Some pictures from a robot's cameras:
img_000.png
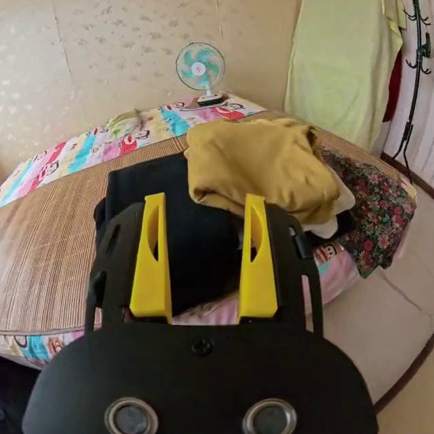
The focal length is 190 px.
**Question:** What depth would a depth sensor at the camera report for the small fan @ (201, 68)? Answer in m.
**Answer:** Roughly 1.08 m from the viewpoint.

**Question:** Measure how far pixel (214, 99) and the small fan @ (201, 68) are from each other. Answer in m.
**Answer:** Looks like 0.24 m.

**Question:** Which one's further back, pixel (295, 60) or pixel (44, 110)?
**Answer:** Pixel (295, 60) is farther.

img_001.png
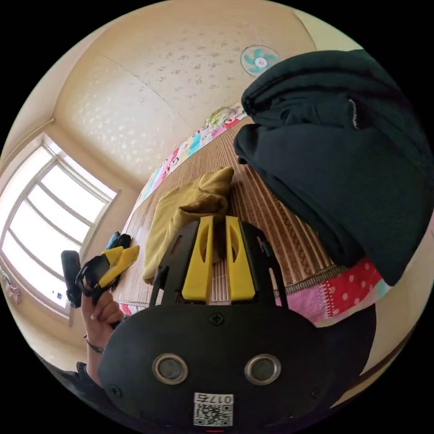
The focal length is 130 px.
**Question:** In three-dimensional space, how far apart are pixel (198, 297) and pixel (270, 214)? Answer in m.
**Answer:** About 0.18 m apart.

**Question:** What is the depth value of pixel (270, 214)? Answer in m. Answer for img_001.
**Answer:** Somewhere near 0.20 m.

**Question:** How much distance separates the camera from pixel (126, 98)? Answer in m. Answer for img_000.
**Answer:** Roughly 1.22 m from the viewpoint.

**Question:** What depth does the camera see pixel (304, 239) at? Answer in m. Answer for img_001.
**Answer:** Close to 0.15 m.

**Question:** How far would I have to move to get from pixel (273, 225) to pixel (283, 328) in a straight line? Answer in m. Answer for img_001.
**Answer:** I get 0.16 m.

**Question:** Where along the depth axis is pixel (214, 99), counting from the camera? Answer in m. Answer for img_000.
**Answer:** Depth: 1.21 m.

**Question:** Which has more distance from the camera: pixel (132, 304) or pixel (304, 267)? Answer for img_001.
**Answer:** Pixel (132, 304) is further.

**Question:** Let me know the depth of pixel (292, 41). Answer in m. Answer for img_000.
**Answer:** Around 1.31 m.

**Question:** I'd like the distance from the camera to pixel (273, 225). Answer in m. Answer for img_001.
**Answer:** Its depth is about 0.19 m.

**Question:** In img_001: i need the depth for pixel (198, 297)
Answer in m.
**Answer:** About 0.06 m from the camera.

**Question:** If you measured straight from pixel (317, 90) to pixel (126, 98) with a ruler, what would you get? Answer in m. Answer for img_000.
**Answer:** approx 1.70 m

